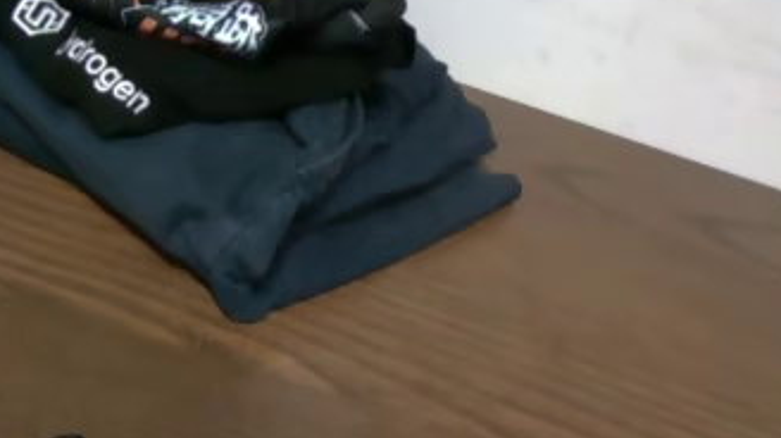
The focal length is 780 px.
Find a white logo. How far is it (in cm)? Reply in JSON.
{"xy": [225, 24], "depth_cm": 33.8}
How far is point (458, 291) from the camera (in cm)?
39.4
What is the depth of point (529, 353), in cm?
37.1
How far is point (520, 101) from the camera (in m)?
0.613
